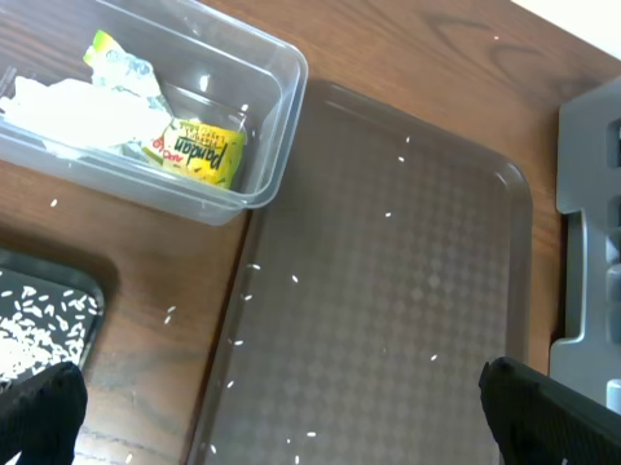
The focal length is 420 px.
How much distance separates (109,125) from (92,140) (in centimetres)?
1.7

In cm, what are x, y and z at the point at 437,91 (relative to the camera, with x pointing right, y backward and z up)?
(14.5, -49.0, 16.2)

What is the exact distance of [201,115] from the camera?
0.364 metres

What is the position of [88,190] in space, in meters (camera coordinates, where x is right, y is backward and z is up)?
(-0.175, -0.321, 0.033)

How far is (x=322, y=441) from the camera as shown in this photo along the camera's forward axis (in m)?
0.340

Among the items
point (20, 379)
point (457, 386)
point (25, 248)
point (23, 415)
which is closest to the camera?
point (23, 415)

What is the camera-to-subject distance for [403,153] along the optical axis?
1.453ft

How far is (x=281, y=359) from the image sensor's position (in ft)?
1.128

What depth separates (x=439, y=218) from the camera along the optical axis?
1.443 feet

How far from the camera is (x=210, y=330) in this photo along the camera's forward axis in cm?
32.9

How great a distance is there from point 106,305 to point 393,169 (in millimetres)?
294

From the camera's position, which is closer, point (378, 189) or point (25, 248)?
point (25, 248)

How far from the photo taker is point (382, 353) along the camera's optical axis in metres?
0.379

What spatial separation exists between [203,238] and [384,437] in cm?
22.9

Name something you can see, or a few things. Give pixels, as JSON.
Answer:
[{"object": "clear tub", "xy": [285, 91]}]

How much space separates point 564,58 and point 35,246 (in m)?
0.671

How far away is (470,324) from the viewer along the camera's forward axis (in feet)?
1.385

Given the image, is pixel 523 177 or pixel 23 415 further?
pixel 523 177
